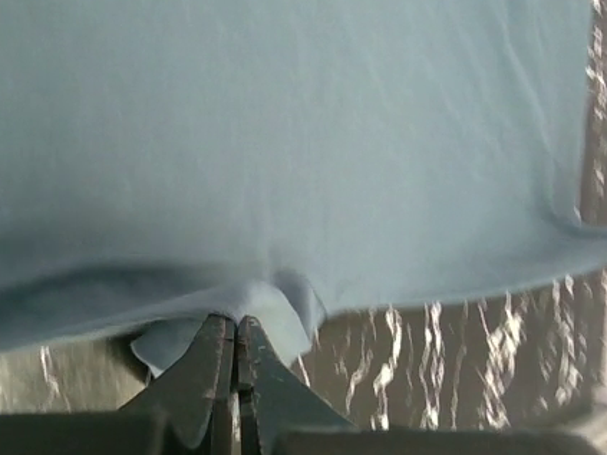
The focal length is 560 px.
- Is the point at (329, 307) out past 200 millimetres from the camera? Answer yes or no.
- yes
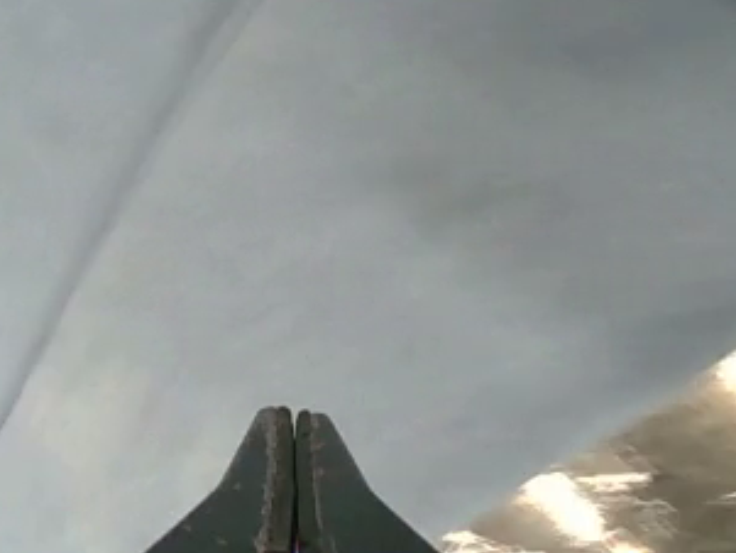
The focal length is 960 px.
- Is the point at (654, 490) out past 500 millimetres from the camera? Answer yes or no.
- no
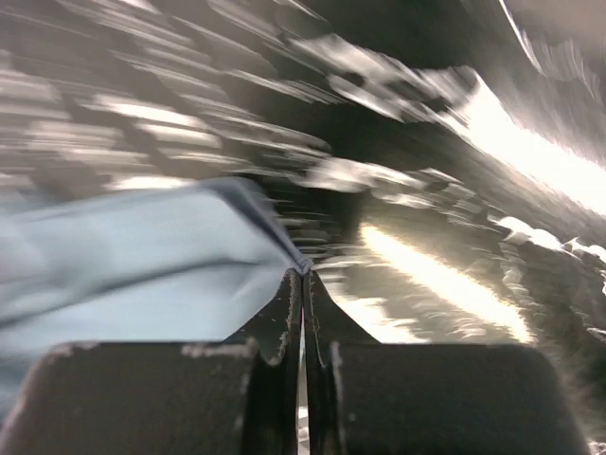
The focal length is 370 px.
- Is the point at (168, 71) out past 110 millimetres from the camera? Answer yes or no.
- yes
